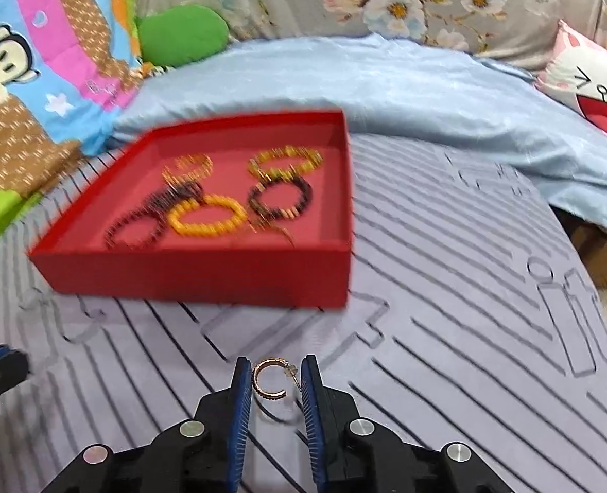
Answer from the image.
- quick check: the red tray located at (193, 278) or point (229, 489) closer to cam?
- point (229, 489)
